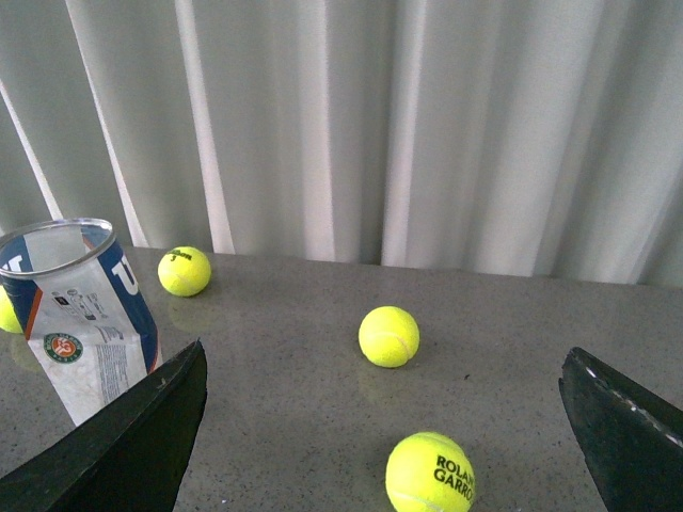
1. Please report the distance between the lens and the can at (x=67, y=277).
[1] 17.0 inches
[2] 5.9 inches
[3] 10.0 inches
3
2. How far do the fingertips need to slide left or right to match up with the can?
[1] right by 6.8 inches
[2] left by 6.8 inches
2
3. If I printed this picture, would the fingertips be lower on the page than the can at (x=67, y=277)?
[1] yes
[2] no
1
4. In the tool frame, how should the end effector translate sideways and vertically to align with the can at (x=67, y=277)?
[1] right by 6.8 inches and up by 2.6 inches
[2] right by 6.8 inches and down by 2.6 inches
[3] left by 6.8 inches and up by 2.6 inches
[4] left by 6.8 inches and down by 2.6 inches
4
